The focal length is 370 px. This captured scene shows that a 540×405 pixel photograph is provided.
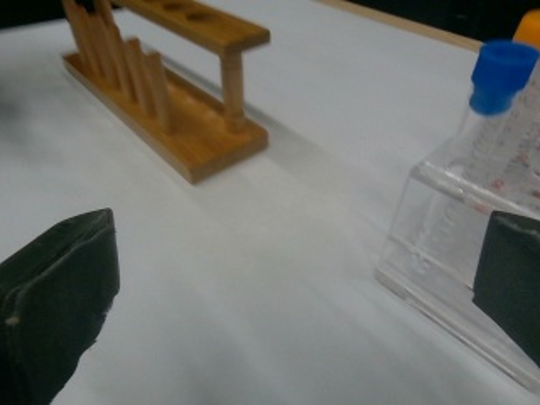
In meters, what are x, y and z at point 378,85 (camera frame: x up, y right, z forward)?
(0.113, 0.104, 0.355)

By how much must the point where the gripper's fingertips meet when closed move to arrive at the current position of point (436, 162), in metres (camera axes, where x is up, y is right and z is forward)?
(0.022, 0.062, 0.037)

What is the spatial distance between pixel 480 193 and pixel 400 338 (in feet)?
0.248

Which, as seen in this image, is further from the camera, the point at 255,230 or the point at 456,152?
the point at 255,230

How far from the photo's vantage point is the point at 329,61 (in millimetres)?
393

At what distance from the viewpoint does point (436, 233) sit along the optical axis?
153 millimetres

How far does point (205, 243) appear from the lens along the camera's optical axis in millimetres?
206

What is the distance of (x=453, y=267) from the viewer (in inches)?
6.05

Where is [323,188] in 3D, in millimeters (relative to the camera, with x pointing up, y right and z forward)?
(9, 35, 243)

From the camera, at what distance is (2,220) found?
216 mm

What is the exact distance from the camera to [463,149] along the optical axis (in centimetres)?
14.7

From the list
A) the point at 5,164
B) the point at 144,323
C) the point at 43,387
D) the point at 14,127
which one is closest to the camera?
the point at 43,387

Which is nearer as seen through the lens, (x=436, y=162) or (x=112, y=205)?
(x=436, y=162)

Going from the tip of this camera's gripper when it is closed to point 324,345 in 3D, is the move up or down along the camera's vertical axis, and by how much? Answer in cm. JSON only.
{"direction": "down", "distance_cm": 5.7}

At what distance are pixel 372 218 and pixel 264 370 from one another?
0.112 m

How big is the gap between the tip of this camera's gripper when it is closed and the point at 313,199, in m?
0.124

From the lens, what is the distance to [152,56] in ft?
0.721

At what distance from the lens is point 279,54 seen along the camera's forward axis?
40.4cm

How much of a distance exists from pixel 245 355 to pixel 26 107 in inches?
11.76

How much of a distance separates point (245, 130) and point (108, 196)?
104mm

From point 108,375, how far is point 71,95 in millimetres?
275

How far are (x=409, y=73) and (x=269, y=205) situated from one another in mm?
242

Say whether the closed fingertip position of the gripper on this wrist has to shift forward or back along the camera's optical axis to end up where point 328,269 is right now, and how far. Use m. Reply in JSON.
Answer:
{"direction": "forward", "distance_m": 0.083}

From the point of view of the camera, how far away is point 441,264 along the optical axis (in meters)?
0.156

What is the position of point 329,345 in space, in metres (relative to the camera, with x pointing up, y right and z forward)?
(-0.064, 0.027, 0.165)

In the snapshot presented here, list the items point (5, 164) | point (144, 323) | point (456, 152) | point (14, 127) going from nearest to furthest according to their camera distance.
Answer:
point (456, 152) → point (144, 323) → point (5, 164) → point (14, 127)

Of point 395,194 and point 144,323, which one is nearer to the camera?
point 144,323
